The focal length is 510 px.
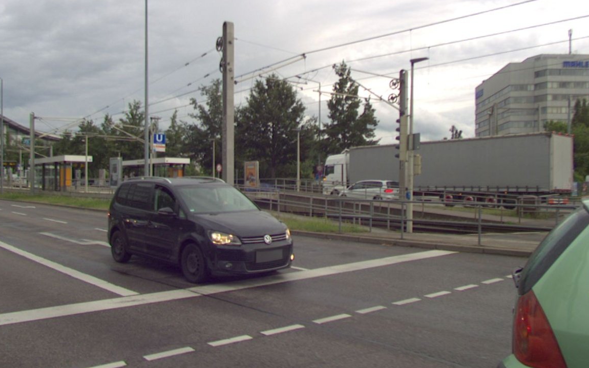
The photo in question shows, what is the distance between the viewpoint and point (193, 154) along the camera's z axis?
6460 centimetres

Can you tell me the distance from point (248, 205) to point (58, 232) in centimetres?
959

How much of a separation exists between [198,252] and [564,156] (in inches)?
969

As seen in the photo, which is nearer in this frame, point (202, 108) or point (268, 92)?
point (268, 92)

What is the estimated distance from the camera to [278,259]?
785cm

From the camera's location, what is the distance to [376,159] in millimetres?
35625

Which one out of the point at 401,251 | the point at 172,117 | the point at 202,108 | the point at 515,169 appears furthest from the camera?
the point at 172,117

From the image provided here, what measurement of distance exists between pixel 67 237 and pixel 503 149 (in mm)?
23700

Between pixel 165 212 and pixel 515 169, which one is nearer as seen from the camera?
pixel 165 212

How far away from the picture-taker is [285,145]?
192 feet

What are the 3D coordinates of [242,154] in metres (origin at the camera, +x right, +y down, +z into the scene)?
(-6.03, -3.33, 58.05)

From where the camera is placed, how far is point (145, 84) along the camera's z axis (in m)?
22.7

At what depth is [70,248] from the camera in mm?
11962

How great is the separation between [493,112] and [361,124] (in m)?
11.6

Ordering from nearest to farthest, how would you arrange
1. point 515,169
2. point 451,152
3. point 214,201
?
point 214,201 → point 515,169 → point 451,152

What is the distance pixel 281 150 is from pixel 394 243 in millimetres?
43317

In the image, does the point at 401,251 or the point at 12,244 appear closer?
the point at 401,251

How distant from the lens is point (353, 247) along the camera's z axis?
12.1 m

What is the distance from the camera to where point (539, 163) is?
28.1m

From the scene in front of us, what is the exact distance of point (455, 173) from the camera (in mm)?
31557

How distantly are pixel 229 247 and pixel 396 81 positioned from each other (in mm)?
23869

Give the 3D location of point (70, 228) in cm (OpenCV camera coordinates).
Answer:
(-785, 152, 1723)

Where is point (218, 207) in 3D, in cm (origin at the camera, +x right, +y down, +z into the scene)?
(-141, 42, 931)
